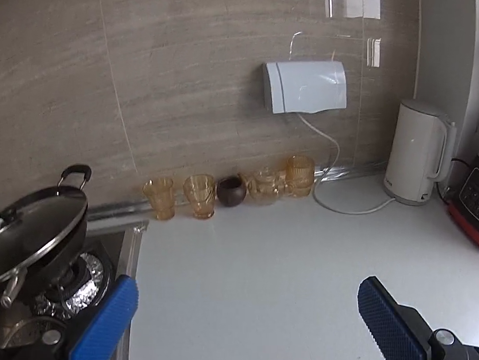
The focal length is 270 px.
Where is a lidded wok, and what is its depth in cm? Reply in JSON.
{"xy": [31, 228], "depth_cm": 36.9}
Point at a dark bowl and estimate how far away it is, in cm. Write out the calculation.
Pixel: (230, 190)
Edges: (228, 176), (235, 206)
Span in the image = √((235 − 228)² + (206 − 176)²) = 31 px
Physical span ≈ 7.9 cm
Depth = focal length × physical span ÷ span in the image = 270 × 7.9 ÷ 31 = 68.8 cm
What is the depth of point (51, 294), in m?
0.410
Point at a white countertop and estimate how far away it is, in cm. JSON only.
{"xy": [252, 272], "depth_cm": 50.5}
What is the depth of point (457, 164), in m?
0.563
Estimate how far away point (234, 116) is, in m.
0.609
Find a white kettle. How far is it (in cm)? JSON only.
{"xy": [416, 157], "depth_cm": 56.4}
